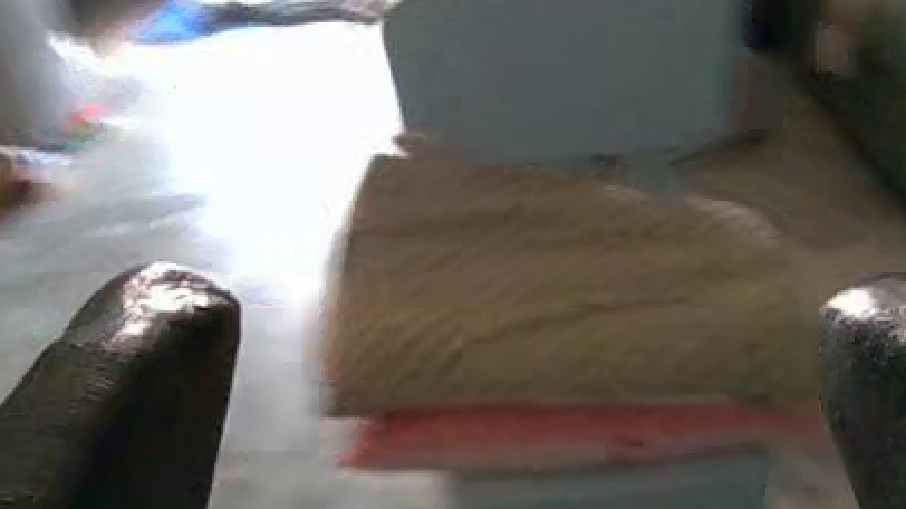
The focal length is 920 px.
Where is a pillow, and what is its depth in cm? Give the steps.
Pixel: (485, 438)
Opposite edges: (580, 406), (582, 467)
Apparent size = √((582 - 580)² + (467 - 406)²) = 61 px
Real size ≈ 5.6 cm
Depth = focal length · real size / apparent size = 920 · 5.6 / 61 = 84.5 cm
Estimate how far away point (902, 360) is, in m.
0.084
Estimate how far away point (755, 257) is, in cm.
86.2
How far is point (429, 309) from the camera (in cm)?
83.2
